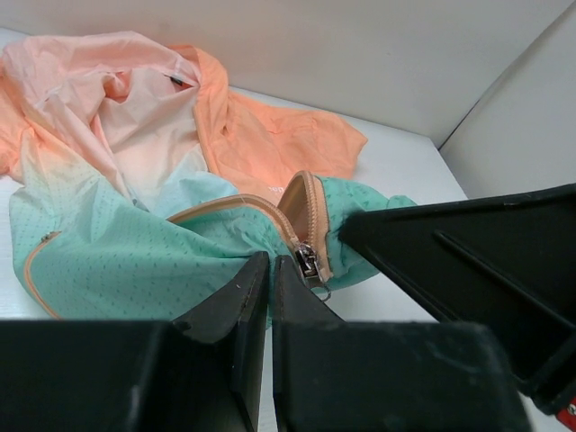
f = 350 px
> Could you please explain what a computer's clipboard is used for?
It temporarily holds copied or cut data so that it can be pasted elsewhere.
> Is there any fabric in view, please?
Yes, there is.
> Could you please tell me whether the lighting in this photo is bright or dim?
The scene is brightly and fairly evenly lit.
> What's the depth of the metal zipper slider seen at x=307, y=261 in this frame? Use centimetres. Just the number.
15.2
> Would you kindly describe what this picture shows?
Black gripper parts are close to a zipper on a soft teal and peach-coloured fabric item, which lies on a white surface.
